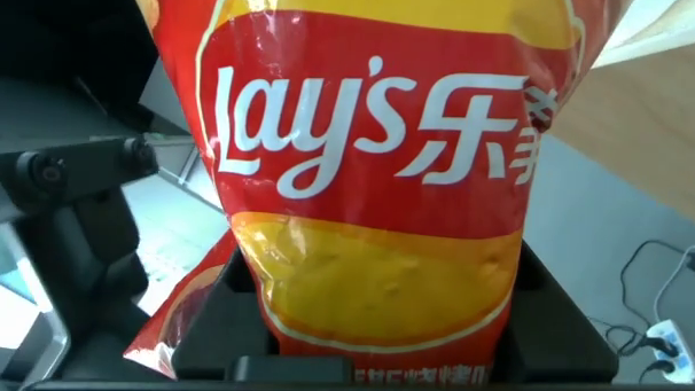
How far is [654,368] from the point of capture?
1200mm

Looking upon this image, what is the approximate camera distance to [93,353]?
0.197 m

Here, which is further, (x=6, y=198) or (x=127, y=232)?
(x=127, y=232)

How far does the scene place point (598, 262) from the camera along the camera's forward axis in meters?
1.422

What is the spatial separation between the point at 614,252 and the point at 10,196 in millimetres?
1695

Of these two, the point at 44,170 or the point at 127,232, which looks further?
the point at 127,232

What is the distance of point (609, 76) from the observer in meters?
0.940

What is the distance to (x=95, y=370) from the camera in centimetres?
19.2

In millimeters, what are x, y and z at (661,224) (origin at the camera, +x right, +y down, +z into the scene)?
(1105, 101, 1337)

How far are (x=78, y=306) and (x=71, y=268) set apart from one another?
21mm

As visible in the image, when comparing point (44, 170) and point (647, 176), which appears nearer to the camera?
point (44, 170)

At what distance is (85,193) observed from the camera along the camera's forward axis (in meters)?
0.190

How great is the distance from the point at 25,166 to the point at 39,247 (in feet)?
0.146

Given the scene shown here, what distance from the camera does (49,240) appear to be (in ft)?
0.605

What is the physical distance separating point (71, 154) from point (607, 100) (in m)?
1.141

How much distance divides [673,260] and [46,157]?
167.5 centimetres

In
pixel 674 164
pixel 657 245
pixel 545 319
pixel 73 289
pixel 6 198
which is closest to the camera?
pixel 545 319

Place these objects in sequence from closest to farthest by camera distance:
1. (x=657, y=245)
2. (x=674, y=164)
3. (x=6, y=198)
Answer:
1. (x=6, y=198)
2. (x=674, y=164)
3. (x=657, y=245)

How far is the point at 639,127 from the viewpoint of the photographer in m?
0.980

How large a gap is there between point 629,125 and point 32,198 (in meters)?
1.208

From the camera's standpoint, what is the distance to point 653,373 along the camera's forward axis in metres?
1.209

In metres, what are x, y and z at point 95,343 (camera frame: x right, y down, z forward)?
(-0.134, 0.079, 0.200)

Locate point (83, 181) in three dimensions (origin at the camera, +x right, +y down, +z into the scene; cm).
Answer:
(-13.4, -0.7, 18.9)
